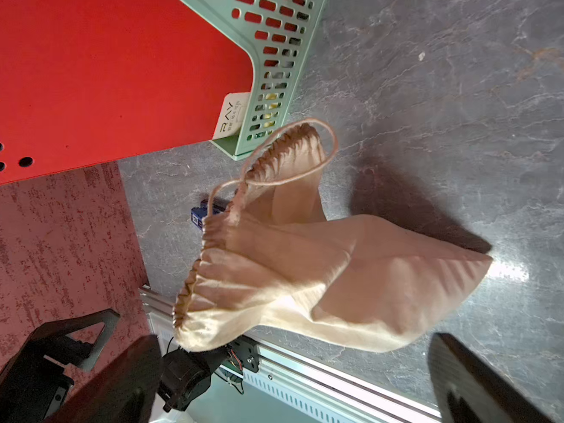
Horizontally, the bag located at [353, 282] is offset from the gripper to the right.
In the gripper's forward direction, the gap from the tips to the bag located at [353, 282] measures 0.125 m.
